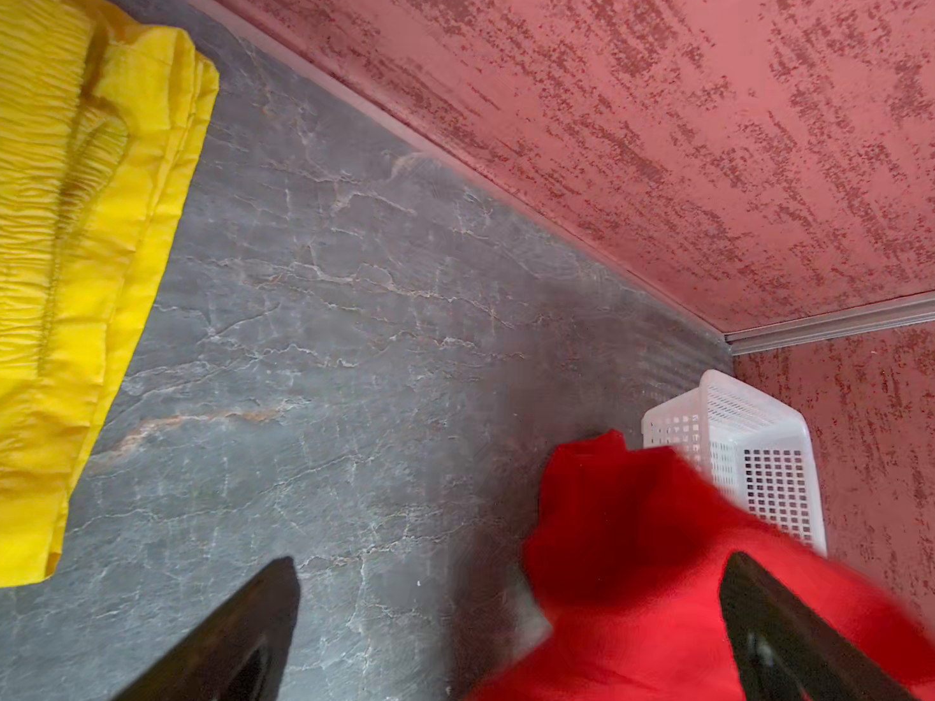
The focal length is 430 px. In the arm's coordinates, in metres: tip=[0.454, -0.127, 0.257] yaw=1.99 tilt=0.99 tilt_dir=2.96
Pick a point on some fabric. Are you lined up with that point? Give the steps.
Fabric: pixel (57, 101)
Spot straight below the gripper: (249, 514)
Offset right in the image ≈ -0.122 m
Offset up in the image ≈ 0.187 m
Image right, in the arm's axes = (cos(yaw), sin(yaw)) = (cos(1.99), sin(1.99)) = (-0.407, 0.913)
Image up, in the arm's axes = (-sin(yaw), cos(yaw)) = (-0.913, -0.407)
Move = offset right * image right + offset up * image up = -0.122 * (-0.407, 0.913) + 0.187 * (-0.913, -0.407) = (-0.121, -0.187) m
New position = tip + move = (0.454, -0.127) + (-0.121, -0.187) = (0.333, -0.314) m
Distance to move = sqrt((-0.121)^2 + (-0.187)^2) = 0.223 m
Lined up (within 0.02 m)? 0.223 >= 0.02, so no
